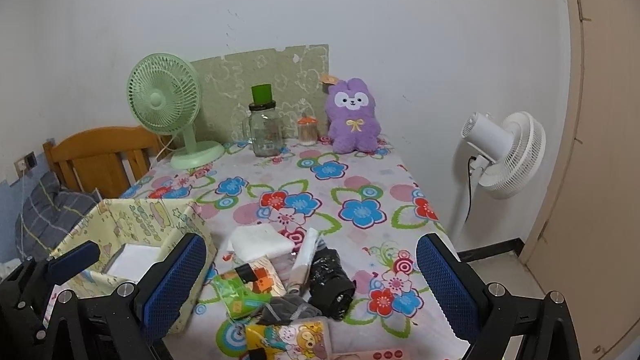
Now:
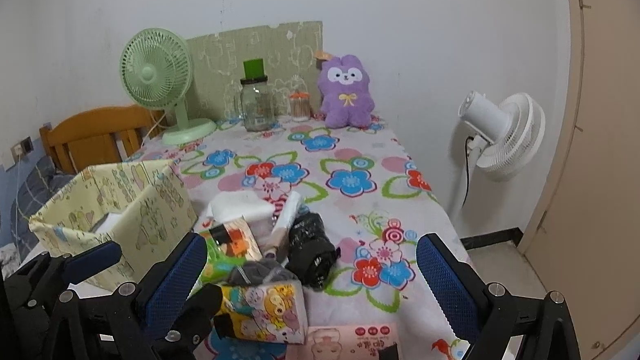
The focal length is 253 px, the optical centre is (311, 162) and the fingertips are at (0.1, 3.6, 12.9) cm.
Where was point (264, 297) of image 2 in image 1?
[296, 334]
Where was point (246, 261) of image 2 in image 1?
[272, 297]
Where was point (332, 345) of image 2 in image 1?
out of view
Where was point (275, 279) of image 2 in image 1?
[303, 315]
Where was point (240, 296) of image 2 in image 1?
[274, 333]
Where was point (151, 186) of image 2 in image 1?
[176, 229]
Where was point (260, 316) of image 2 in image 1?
[292, 349]
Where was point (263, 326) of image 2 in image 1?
[295, 357]
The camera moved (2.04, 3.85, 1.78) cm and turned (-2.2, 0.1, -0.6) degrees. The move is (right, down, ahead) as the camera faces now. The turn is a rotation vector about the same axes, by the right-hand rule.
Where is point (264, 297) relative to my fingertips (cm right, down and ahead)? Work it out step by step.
Match in image 1: (296, 334)
Lens distortion: too large to triangulate
Depth by eye ≈ 16.6 cm
Right of the camera ≈ -3.4 cm
Down from the camera ≈ 10.0 cm
Offset = (right, down, depth) - fingertips = (-3.4, 10.0, 16.6) - (0.1, 3.6, 12.9) = (-3.5, 6.4, 3.7) cm
Between the fingers? no
